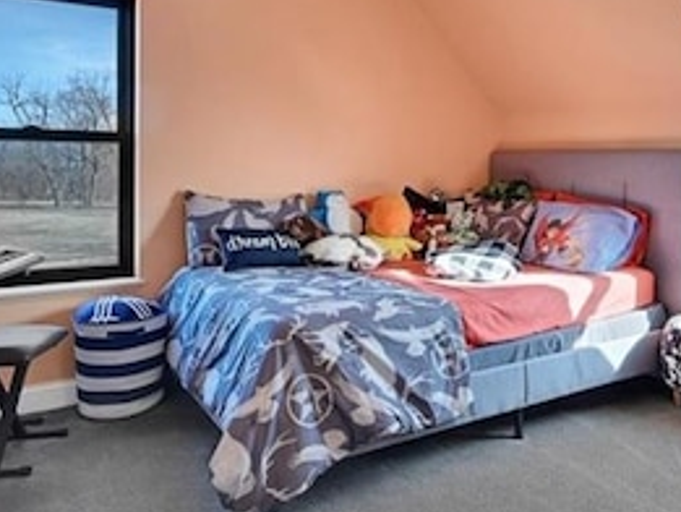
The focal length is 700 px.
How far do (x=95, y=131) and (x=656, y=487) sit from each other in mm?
3121

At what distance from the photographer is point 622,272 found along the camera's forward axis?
11.4 feet

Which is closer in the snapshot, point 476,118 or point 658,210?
point 658,210

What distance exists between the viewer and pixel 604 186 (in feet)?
12.7

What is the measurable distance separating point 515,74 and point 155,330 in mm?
2550

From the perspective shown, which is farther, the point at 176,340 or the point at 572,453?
the point at 176,340

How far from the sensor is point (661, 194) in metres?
3.51

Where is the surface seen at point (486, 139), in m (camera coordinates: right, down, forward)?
(1.04, -0.82, 4.82)

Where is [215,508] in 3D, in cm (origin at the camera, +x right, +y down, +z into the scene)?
(-38, 84, 271)

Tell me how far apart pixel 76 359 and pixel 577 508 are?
239 cm

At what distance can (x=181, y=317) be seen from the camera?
140 inches

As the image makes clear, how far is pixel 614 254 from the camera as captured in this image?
139 inches

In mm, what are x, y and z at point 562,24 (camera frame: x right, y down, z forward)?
(1238, -1293, 3653)

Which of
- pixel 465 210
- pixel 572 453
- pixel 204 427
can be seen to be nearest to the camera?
pixel 572 453

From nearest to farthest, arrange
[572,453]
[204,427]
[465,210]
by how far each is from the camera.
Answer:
[572,453]
[204,427]
[465,210]

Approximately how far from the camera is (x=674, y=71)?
10.9 ft

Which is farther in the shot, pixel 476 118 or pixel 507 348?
pixel 476 118

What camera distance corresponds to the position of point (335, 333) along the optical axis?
264 centimetres

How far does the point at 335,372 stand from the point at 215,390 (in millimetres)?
520

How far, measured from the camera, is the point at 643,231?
359cm

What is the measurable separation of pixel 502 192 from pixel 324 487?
2237mm

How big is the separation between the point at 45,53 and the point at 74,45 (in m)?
0.13

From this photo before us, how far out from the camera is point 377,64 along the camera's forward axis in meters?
4.40
